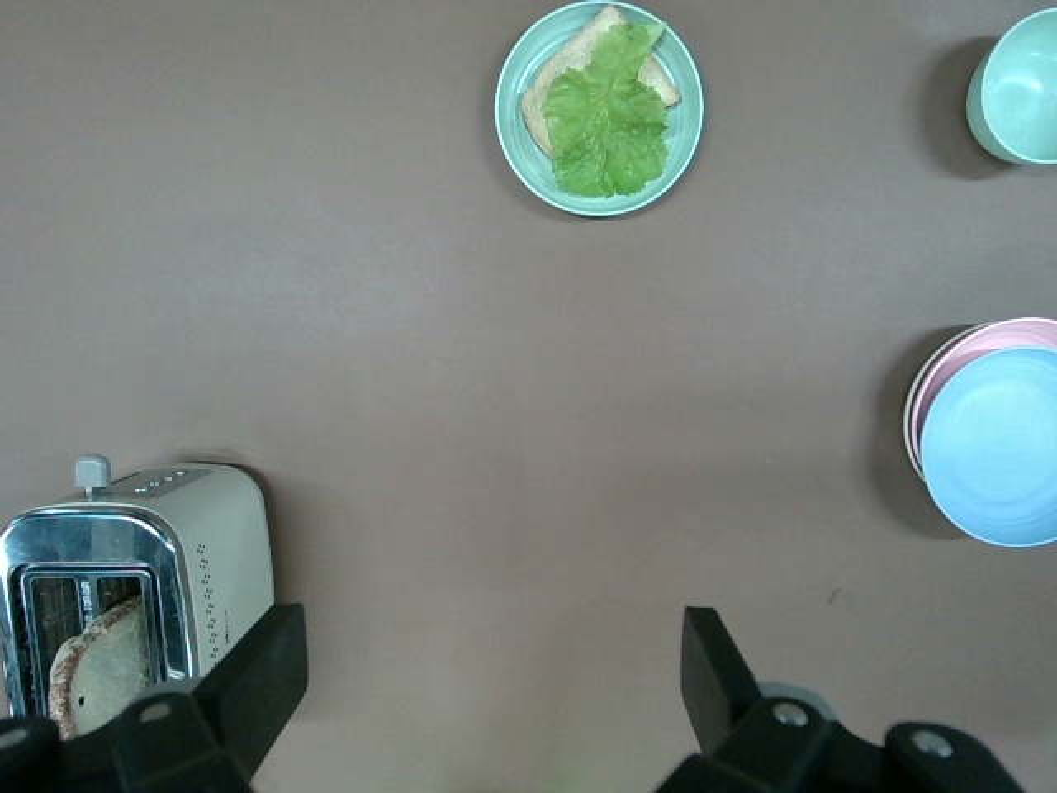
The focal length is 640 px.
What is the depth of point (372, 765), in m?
0.704
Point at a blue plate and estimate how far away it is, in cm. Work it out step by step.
Position in the image: (988, 436)
Edges: (989, 354), (989, 541)
Size in pixels = 541 − 354 = 187 px
Real size ≈ 18.9 cm
Depth = focal length × real size / size in pixels = 640 × 18.9 / 187 = 64.7 cm
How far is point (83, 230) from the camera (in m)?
0.635
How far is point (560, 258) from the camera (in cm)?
64.3
